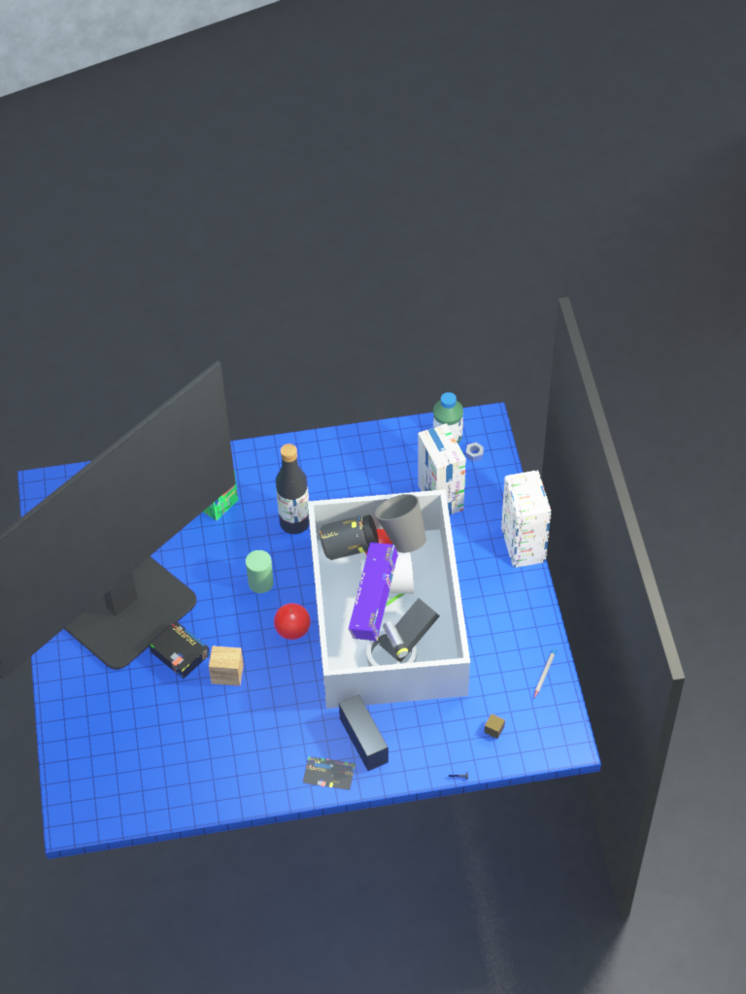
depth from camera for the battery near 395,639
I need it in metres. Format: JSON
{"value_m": 3.45}
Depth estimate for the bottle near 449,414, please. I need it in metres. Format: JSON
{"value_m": 3.72}
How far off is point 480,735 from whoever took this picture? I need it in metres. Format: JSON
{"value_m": 3.41}
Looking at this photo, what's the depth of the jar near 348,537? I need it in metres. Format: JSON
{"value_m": 3.52}
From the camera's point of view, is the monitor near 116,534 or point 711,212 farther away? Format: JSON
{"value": "point 711,212"}
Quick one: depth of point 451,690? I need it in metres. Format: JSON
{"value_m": 3.43}
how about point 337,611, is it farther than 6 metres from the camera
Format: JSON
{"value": false}
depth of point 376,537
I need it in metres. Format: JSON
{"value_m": 3.56}
